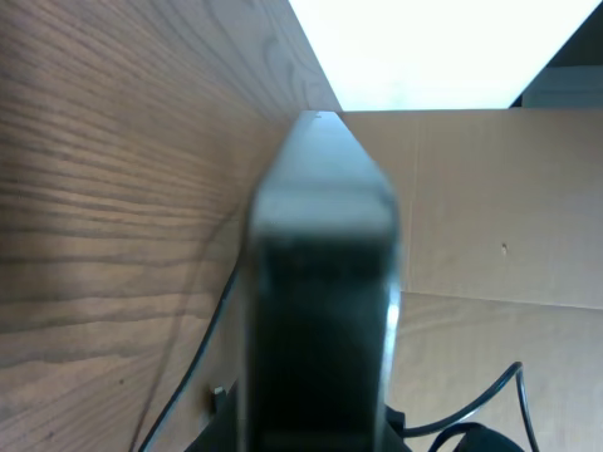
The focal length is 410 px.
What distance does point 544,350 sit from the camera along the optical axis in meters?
0.833

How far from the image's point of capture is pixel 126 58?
0.215 meters

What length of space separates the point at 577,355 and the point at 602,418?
129mm

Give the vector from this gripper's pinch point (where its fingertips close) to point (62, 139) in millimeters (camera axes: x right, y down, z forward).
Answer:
(-104, -71, 82)

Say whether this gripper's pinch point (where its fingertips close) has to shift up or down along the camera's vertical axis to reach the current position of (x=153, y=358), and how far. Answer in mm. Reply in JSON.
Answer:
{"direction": "down", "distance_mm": 49}

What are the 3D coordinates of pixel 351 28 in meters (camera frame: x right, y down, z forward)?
(0.069, -0.274, 0.564)

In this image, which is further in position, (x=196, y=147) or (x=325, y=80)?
(x=325, y=80)

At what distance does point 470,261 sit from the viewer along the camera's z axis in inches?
34.36

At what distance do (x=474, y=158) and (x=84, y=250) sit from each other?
2.748ft

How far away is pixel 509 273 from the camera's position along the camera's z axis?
2.792ft

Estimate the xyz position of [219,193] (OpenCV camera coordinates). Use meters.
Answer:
(-0.068, -0.026, 0.336)

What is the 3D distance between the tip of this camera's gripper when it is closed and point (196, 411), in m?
0.261

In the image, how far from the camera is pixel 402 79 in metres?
0.738

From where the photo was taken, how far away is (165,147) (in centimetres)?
25.5

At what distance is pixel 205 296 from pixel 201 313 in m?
0.013

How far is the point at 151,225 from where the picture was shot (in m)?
0.246

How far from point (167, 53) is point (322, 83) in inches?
19.34

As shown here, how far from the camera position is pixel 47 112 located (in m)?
0.169

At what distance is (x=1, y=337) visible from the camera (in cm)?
15.5

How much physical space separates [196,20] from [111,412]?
0.255 meters

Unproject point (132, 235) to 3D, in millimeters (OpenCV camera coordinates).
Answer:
(-95, 5, 229)

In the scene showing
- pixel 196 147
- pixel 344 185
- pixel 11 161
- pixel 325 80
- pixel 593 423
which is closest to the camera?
pixel 344 185

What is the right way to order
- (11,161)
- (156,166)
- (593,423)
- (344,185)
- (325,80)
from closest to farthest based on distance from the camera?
(344,185) < (11,161) < (156,166) < (325,80) < (593,423)

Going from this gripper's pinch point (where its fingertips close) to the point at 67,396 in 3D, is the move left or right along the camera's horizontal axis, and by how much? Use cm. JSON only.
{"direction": "left", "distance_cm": 10.8}

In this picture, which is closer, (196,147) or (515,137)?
(196,147)

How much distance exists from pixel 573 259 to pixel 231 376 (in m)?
0.756

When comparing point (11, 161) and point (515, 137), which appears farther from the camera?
point (515, 137)
